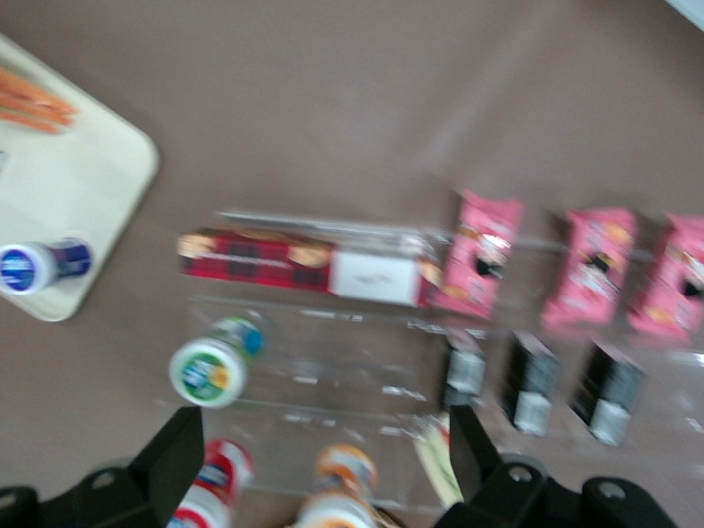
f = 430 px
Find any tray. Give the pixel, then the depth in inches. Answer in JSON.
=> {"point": [78, 186], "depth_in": 19.9}
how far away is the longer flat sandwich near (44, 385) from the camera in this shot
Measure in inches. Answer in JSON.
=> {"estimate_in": null}
